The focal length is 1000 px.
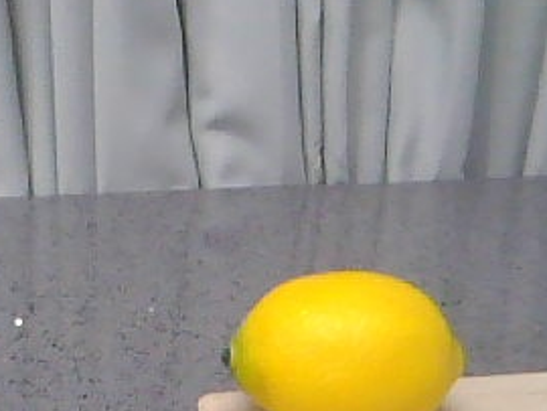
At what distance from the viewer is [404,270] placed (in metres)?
0.61

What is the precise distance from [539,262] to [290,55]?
0.22 m

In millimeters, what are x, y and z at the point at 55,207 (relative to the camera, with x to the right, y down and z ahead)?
(-151, 1, 683)

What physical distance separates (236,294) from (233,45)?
21.3cm

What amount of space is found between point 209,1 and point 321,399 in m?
0.40

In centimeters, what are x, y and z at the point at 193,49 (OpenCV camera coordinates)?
(-5.7, -11.2, 71.4)

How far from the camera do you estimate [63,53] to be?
67.3cm

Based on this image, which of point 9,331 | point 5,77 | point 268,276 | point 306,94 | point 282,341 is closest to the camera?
point 282,341

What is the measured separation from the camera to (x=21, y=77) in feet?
2.25

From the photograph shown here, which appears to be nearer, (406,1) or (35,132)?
(35,132)

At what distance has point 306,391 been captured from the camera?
0.37m

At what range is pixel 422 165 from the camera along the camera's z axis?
0.78m

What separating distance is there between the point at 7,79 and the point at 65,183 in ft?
0.28

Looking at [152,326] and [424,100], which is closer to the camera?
[152,326]

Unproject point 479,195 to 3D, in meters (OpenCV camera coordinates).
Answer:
(0.149, -0.007, 0.751)

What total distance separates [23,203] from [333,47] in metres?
0.24

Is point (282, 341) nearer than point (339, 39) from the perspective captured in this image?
Yes

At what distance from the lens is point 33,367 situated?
0.47 metres

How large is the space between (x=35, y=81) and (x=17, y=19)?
0.146 feet

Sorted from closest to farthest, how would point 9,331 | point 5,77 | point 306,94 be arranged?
point 9,331 < point 5,77 < point 306,94

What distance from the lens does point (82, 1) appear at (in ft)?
2.16

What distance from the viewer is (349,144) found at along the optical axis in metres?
0.76

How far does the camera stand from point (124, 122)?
2.291 feet
